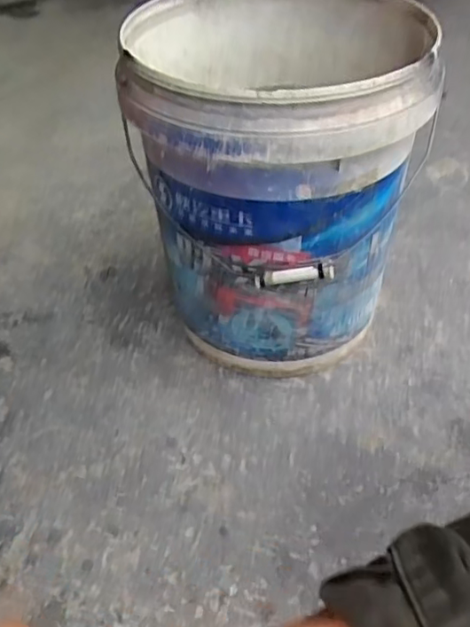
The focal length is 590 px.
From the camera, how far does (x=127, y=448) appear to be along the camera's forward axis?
661 mm

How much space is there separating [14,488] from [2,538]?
57 mm

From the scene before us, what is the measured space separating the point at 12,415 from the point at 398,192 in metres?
0.50

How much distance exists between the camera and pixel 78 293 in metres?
0.85

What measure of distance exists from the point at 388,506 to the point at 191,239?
339 mm

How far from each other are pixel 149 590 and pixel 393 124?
471mm

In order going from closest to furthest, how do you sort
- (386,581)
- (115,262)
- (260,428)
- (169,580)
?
(386,581) → (169,580) → (260,428) → (115,262)

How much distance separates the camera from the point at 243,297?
63.3 centimetres

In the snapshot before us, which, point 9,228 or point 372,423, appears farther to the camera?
point 9,228

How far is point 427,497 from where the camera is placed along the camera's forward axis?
58.6 centimetres

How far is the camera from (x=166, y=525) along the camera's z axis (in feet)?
1.93

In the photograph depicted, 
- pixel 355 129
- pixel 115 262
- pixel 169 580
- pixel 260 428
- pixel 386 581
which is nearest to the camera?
pixel 386 581

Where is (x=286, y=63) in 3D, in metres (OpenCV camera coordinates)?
(0.060, -0.287, 0.692)

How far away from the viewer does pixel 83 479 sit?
2.059 feet

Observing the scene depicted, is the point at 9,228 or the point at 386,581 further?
the point at 9,228

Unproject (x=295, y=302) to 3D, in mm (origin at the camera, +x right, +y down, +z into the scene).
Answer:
(65, -11, 633)

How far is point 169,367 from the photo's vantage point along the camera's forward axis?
73.9 cm

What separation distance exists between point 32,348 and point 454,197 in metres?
0.73

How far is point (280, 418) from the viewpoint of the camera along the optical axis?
0.68 meters

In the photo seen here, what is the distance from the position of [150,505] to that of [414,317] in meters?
0.43

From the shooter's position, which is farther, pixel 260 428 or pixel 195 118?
pixel 260 428

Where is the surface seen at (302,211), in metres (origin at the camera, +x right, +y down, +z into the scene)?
(0.063, -0.094, 0.550)

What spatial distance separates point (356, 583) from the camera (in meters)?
0.24
